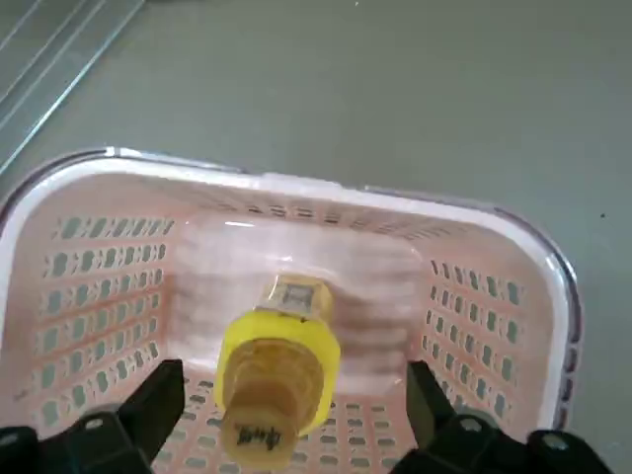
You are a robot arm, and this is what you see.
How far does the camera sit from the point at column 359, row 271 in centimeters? 35.4 centimeters.
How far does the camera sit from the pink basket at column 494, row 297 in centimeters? 23.6 centimeters.
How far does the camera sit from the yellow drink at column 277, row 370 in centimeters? 16.4 centimeters.
